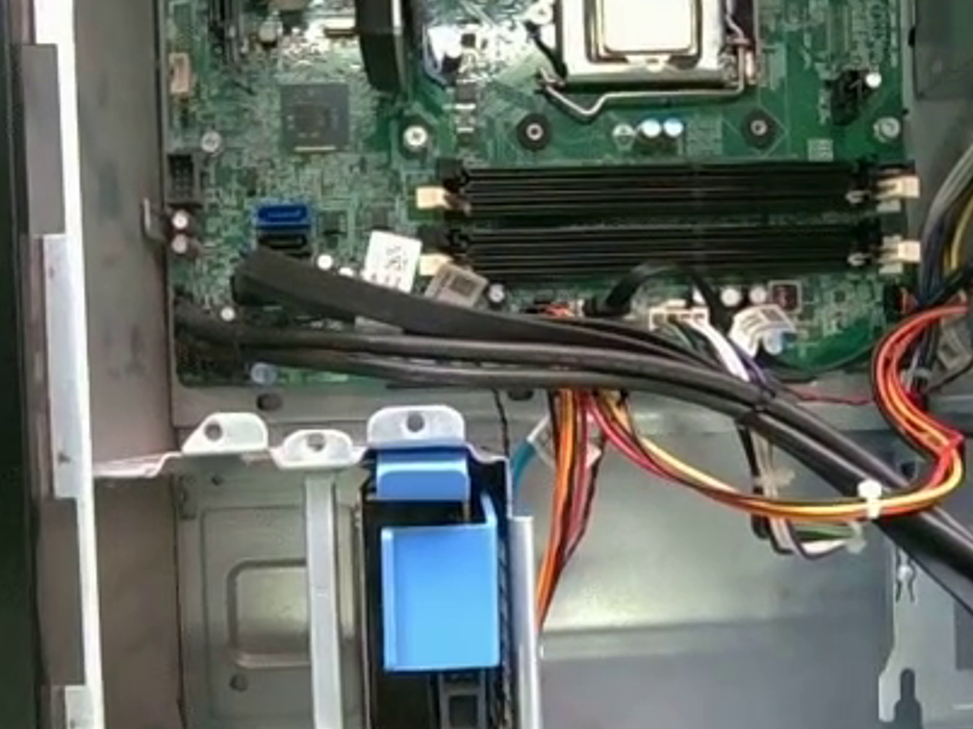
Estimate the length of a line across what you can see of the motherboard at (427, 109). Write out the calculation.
True size ≈ 24.6 cm
Edge pixels: (165, 109), (901, 109)
Size in pixels = 901 - 165 = 736 px
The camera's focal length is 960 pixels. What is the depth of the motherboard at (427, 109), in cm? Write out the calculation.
Distance = focal length · true size / size in pixels = 960 · 24.6 / 736 = 32.1 cm
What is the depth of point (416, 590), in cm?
17.4
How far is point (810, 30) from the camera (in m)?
0.319
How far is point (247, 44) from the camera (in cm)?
31.1
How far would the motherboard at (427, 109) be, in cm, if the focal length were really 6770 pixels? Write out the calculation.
Distance = focal length · true size / size in pixels = 6770 · 24.6 / 736 = 226.3 cm
